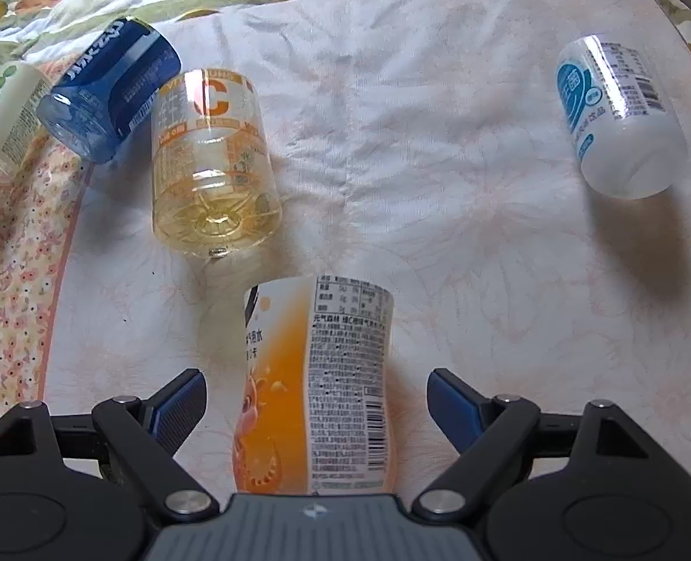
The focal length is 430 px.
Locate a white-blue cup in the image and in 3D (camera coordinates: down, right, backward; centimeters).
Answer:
(615,118), at (-7.2, 12.3, -15.7)

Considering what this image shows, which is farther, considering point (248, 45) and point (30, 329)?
point (248, 45)

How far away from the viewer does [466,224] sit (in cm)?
20.3

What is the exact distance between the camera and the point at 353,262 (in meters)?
0.203

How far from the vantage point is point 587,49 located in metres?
0.176

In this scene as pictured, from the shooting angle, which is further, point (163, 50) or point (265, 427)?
point (163, 50)

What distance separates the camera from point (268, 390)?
13.5 centimetres

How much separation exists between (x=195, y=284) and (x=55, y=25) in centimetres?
90.1

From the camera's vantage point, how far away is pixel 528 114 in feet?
0.723

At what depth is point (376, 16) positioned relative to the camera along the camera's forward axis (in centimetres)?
26.2

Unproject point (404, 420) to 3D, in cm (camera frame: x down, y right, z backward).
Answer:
(6.0, 2.6, -17.7)

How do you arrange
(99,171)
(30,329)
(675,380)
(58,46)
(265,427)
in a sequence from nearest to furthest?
(265,427) < (675,380) < (30,329) < (99,171) < (58,46)

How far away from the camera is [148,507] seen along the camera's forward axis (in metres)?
0.056

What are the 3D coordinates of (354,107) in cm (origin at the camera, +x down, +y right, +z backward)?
(-9.9, 0.6, -23.4)

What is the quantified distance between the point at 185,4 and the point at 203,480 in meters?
0.729

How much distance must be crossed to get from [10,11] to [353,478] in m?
1.320

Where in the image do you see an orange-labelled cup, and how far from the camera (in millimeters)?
(325,382), 133 millimeters

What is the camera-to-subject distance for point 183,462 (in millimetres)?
180

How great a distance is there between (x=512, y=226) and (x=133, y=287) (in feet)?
0.650

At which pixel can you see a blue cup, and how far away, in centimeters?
(111, 86), 20.8 centimeters
